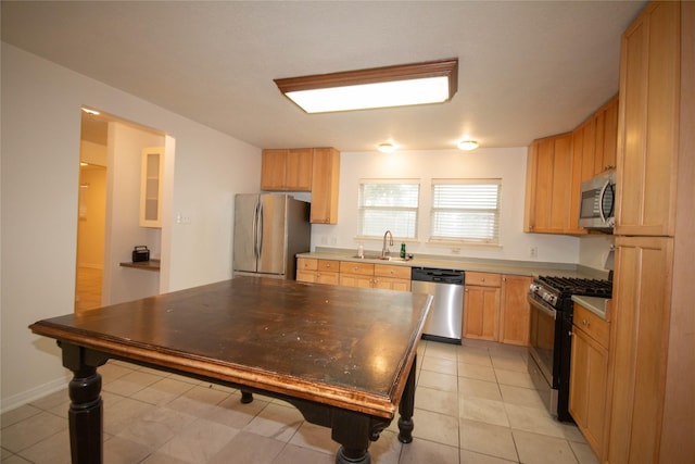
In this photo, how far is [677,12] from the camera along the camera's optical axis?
119 centimetres

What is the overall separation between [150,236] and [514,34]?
4.55m

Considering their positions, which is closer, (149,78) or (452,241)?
(149,78)

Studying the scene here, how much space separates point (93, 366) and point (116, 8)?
1.79m

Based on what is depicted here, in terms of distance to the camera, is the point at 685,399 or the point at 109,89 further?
the point at 109,89

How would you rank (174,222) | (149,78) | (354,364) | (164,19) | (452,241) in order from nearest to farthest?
(354,364)
(164,19)
(149,78)
(174,222)
(452,241)

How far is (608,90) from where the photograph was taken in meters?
2.27

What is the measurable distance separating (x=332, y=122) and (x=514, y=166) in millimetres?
2434

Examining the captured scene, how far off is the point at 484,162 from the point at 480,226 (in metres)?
0.85

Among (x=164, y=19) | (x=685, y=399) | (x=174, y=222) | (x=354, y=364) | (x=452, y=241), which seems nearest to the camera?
(x=354, y=364)

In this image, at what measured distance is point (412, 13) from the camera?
1533 millimetres

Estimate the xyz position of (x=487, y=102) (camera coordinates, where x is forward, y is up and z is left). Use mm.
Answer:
(2553, 1099, -1187)

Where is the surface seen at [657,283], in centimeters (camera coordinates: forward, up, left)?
(124, -21, -128)

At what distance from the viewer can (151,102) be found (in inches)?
114

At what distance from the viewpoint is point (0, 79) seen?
1.96 metres

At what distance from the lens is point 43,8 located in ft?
5.35

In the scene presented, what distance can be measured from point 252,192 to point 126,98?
78.4 inches

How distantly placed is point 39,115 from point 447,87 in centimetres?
289

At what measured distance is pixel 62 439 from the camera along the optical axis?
1795mm

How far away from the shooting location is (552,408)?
220cm

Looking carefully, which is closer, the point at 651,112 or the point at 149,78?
the point at 651,112

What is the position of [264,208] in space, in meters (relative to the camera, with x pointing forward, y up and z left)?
(4.00, 0.32, 1.11)

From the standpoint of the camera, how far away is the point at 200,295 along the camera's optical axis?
71.1 inches
